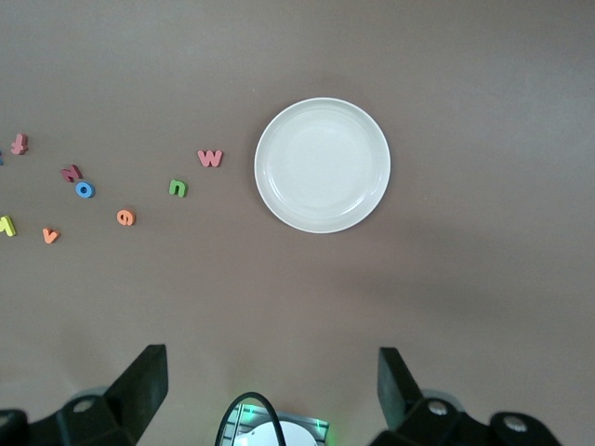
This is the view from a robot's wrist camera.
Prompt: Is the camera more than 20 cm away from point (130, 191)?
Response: yes

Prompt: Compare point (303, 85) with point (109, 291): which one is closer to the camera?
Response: point (303, 85)

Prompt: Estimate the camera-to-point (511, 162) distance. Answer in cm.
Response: 53.9 cm

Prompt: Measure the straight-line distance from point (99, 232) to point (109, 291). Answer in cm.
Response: 10.8 cm

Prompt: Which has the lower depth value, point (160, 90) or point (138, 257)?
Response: point (160, 90)

